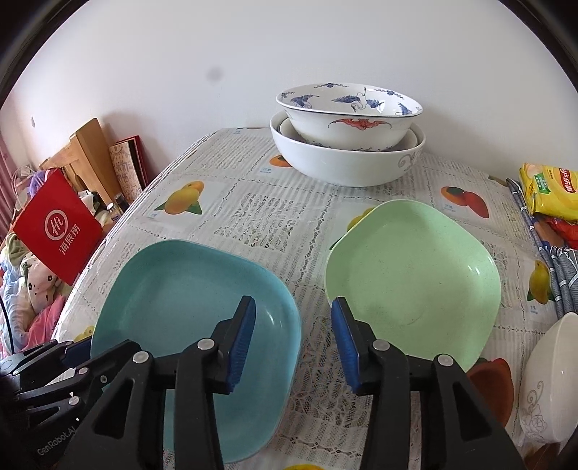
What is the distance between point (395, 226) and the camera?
0.195m

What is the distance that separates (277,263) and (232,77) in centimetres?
38.2

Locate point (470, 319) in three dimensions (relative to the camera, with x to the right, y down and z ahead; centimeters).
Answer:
(15.7, 6.5, 14.3)

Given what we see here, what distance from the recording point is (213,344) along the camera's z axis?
0.247 ft

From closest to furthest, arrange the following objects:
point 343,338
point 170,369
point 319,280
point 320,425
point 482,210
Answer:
point 170,369 < point 343,338 < point 320,425 < point 319,280 < point 482,210

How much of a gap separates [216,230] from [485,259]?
271 millimetres

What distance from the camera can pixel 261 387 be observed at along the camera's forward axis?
12.0 cm

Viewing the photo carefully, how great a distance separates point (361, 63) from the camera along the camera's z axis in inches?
10.03

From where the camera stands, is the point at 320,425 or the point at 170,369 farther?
the point at 320,425

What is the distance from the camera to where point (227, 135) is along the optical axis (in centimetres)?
39.0

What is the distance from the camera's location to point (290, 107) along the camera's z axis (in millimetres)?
194

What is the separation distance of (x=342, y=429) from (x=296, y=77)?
1.513 feet

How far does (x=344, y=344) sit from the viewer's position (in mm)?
83

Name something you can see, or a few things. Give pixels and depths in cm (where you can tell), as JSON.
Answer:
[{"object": "light green plate", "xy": [415, 275], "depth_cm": 17.7}, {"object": "white bowl", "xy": [549, 376]}, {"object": "blue cloth", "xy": [561, 278]}, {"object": "red bag", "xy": [58, 231]}, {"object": "teal square plate", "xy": [188, 315], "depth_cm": 14.5}]

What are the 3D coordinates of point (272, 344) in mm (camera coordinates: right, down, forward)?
(-14, 65, 138)

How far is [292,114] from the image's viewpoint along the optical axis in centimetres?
20.6

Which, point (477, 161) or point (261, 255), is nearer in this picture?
point (261, 255)

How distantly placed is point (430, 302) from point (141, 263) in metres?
0.238
